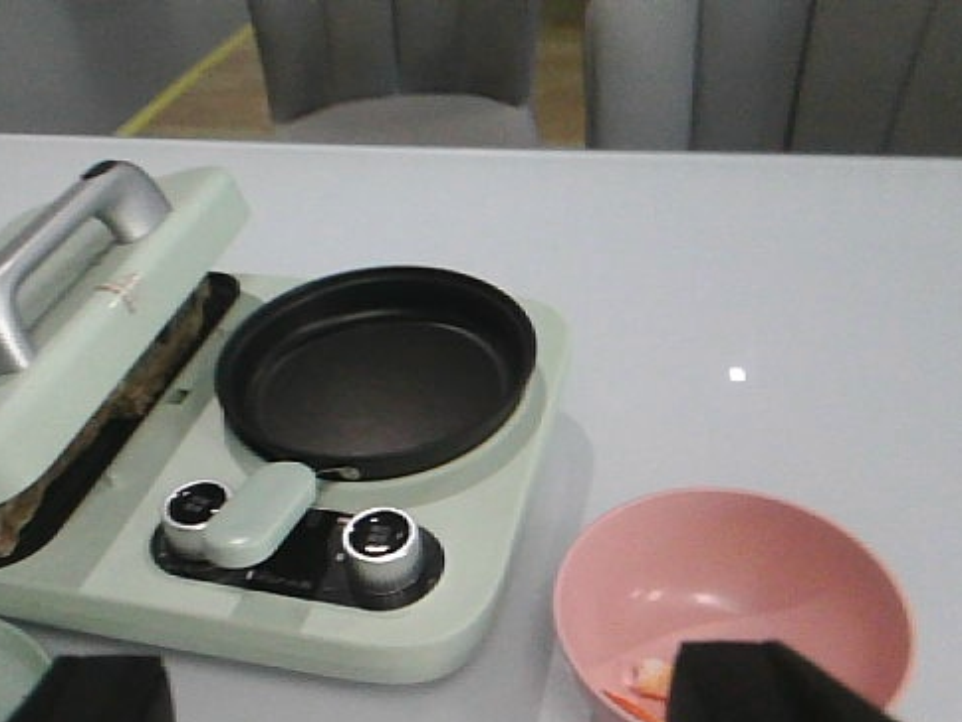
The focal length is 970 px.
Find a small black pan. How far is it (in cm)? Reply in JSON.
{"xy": [377, 371], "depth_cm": 51.9}
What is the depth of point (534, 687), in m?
0.430
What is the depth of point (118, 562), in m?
0.431
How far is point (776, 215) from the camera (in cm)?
70.7
